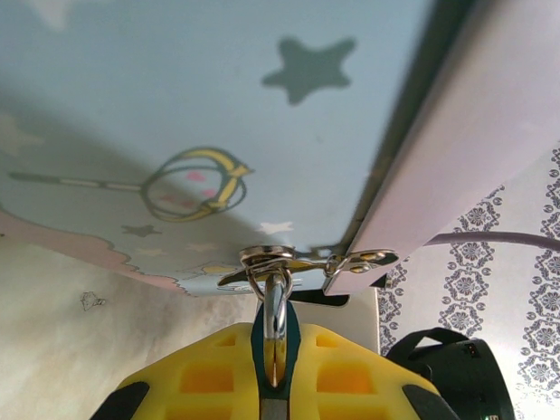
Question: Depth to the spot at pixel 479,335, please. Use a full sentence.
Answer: The spot at pixel 479,335 is at a depth of 60.1 cm.

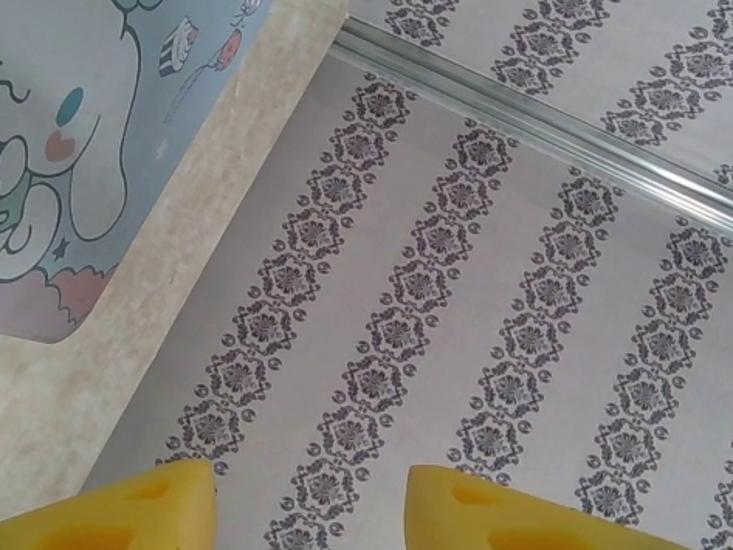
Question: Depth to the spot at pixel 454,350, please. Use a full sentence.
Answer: The spot at pixel 454,350 is at a depth of 67.7 cm.

